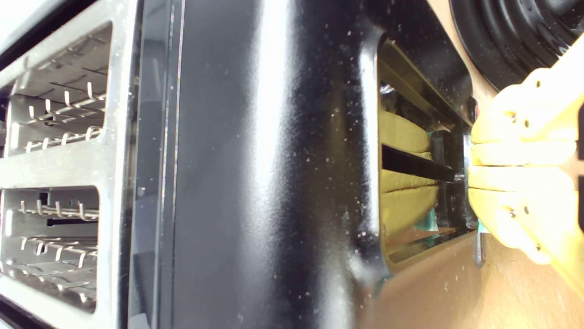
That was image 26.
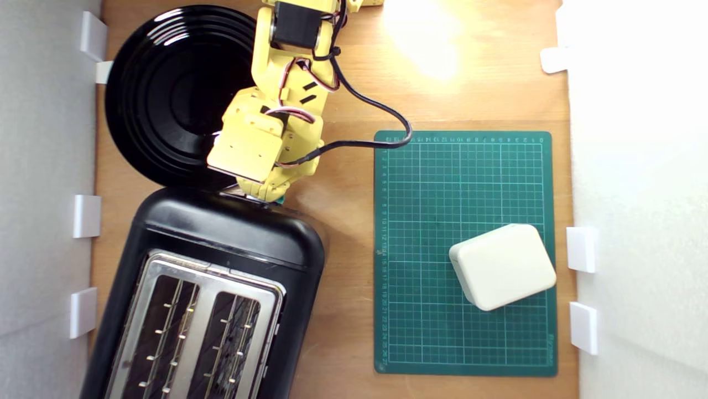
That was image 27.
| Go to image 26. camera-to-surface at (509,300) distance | 255 millimetres |
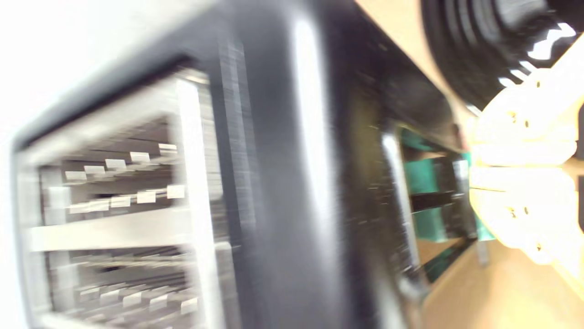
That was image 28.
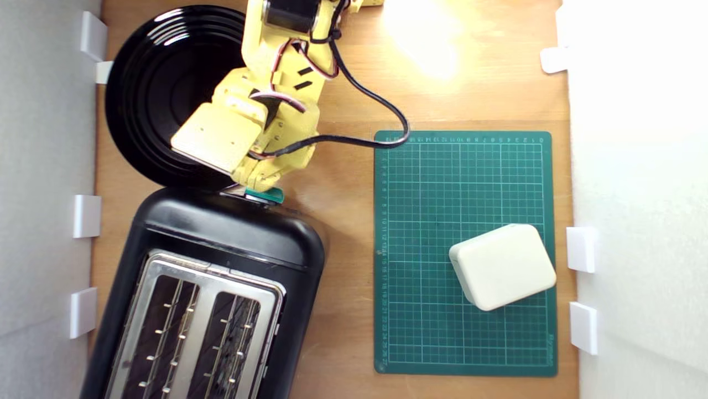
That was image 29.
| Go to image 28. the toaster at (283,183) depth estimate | 165 millimetres |
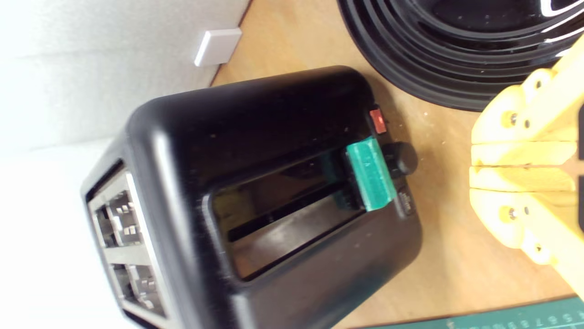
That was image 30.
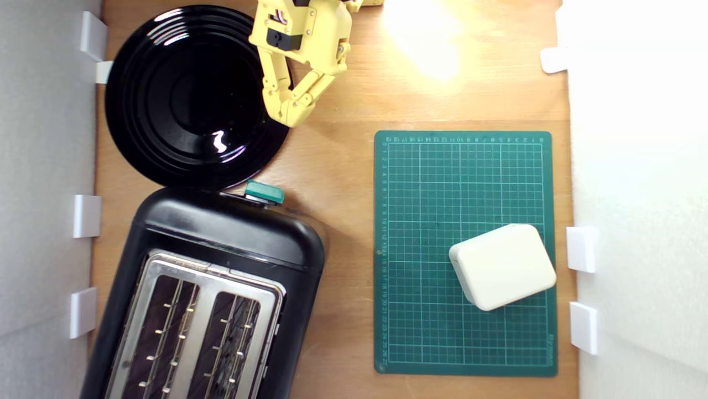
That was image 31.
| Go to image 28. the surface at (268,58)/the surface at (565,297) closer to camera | the surface at (268,58) |
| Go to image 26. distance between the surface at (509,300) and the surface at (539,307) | 20 millimetres |
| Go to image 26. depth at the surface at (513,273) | 255 millimetres |
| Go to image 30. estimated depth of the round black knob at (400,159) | 329 millimetres |
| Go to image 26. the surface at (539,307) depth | 244 millimetres |
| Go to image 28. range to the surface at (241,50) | 177 millimetres |
